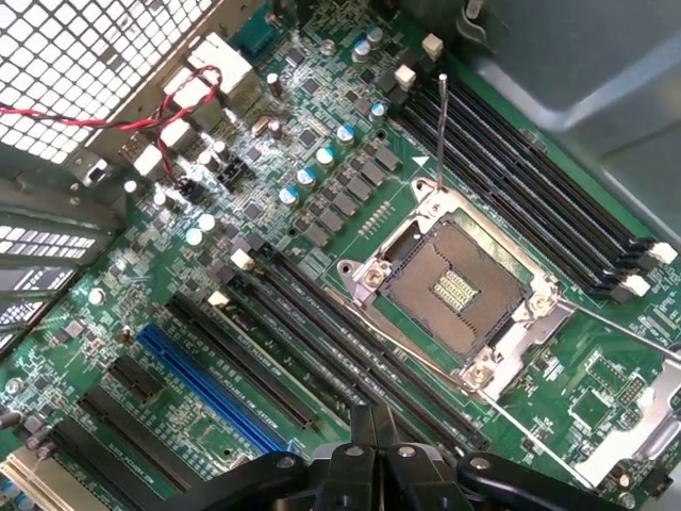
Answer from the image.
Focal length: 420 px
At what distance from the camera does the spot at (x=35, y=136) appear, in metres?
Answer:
roughly 0.15 metres
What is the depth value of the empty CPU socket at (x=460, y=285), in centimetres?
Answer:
roughly 21 centimetres
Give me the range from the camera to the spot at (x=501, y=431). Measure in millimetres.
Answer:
roughly 209 millimetres
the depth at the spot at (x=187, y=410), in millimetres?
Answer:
roughly 207 millimetres
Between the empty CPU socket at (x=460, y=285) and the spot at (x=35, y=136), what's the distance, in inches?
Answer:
roughly 8 inches
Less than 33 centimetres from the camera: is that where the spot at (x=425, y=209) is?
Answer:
yes
